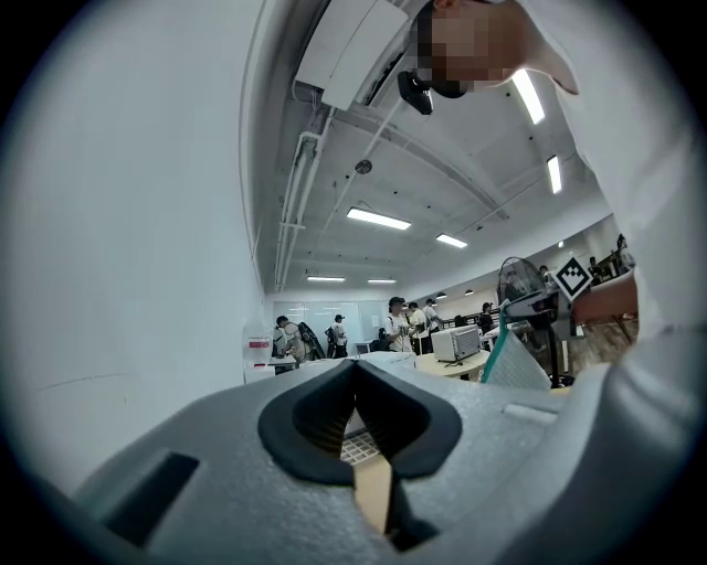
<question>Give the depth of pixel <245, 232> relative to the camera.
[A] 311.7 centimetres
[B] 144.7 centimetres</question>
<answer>[B]</answer>
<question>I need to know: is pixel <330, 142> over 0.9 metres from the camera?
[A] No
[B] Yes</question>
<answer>[B]</answer>
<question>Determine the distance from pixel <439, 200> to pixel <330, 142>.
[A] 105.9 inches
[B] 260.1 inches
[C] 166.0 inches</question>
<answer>[A]</answer>
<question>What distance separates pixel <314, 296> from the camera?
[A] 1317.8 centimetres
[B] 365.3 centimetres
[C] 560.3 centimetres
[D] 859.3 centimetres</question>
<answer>[C]</answer>
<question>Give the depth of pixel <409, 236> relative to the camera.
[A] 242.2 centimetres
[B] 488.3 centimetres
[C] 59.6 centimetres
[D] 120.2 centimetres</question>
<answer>[B]</answer>
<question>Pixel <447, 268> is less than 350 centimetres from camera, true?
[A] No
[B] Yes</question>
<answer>[A]</answer>
